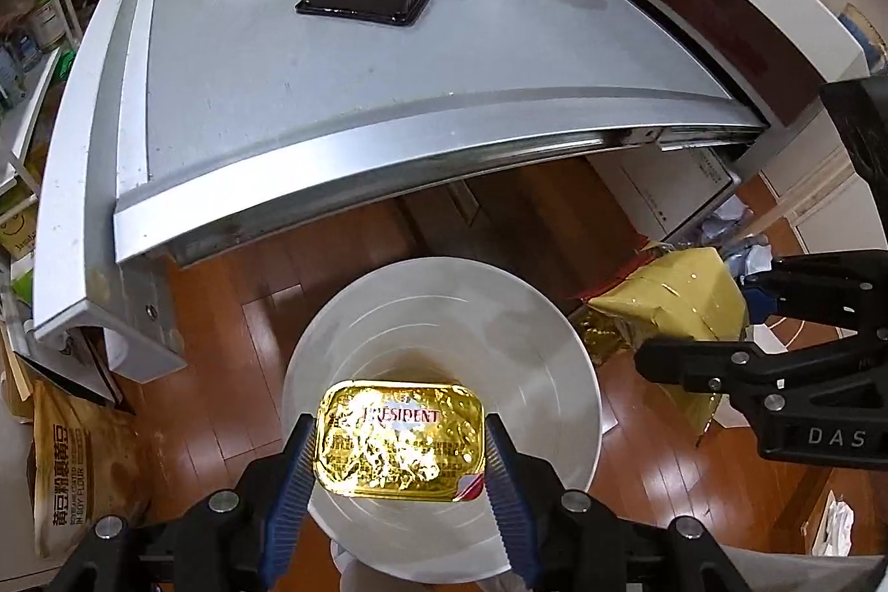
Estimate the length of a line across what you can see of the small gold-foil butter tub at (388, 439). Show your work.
Physical size: about 3.3 cm
Edges: (397, 497), (402, 383)
Apparent size = sqrt((402 - 397)^2 + (497 - 383)^2) = 114 px
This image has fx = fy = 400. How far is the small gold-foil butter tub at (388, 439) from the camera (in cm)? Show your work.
Depth = focal length * physical size / apparent size = 400 * 3.3 / 114 = 11.6 cm
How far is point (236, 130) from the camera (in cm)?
10.8
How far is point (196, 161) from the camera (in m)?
0.103
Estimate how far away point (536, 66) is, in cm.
13.6
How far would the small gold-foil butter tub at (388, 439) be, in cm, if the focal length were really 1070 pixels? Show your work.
Depth = focal length * physical size / apparent size = 1070 * 3.3 / 114 = 31.0 cm
